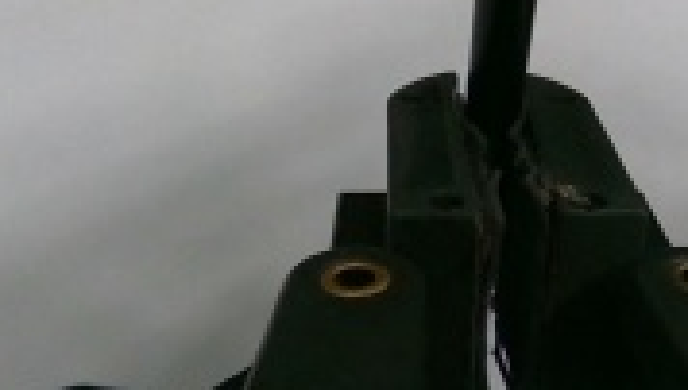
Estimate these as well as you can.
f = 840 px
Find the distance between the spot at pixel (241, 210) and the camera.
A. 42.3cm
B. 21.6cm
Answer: B.
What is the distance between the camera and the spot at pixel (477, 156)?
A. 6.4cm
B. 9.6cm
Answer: B.
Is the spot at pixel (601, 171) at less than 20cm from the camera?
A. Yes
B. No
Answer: A.
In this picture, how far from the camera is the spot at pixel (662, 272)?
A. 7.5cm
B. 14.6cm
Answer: A.
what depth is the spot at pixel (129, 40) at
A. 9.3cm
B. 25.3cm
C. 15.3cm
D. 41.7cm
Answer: B.
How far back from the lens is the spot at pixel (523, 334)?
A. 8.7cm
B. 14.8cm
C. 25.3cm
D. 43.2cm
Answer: A.
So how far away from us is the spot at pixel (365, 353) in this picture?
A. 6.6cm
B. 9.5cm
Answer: A.
